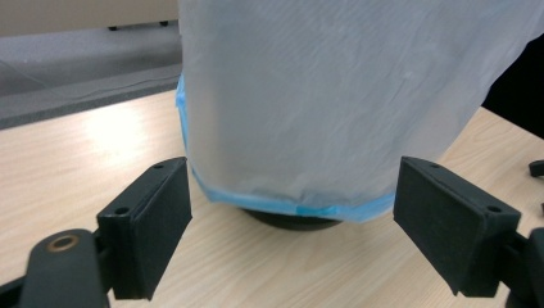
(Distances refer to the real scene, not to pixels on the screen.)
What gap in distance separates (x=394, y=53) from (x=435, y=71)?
30 millimetres

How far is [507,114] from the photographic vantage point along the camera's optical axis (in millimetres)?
921

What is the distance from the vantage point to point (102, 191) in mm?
310

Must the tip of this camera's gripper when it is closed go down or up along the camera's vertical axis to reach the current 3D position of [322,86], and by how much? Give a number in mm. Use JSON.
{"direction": "up", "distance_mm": 44}

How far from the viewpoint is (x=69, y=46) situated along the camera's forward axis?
1.820 m

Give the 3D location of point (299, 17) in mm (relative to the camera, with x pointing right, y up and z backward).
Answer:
(13, 63, -129)

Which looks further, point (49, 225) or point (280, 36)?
point (49, 225)

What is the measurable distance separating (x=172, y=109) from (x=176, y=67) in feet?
5.050

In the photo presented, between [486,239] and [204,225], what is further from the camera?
[204,225]

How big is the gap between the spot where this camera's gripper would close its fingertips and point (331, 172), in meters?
0.089

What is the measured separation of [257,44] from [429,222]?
4.26 inches

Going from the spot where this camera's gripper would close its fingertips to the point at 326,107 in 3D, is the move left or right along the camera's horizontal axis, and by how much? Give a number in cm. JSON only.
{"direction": "right", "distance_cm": 2.2}

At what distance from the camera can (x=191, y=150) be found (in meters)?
0.215

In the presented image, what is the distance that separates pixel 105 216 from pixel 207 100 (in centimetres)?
11.7

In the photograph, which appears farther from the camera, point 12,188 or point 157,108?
point 157,108

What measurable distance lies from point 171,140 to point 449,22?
0.337 m

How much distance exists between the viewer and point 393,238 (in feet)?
1.025

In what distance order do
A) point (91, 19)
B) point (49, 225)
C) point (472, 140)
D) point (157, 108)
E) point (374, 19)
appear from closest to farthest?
point (374, 19) → point (49, 225) → point (157, 108) → point (472, 140) → point (91, 19)

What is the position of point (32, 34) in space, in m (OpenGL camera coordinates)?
(-1.053, 0.529, -1.217)

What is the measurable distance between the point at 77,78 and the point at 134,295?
1910mm

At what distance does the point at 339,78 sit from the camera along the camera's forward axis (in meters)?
0.148

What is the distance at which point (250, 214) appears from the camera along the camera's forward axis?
0.310 metres

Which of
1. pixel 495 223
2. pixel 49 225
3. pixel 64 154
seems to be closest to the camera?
pixel 495 223

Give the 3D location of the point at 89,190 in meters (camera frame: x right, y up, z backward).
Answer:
(-0.204, -0.041, -0.309)

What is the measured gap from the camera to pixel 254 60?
0.144 metres

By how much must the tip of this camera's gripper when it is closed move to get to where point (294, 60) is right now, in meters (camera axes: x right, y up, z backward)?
(0.002, 0.055, -0.029)

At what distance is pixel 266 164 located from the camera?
19.4cm
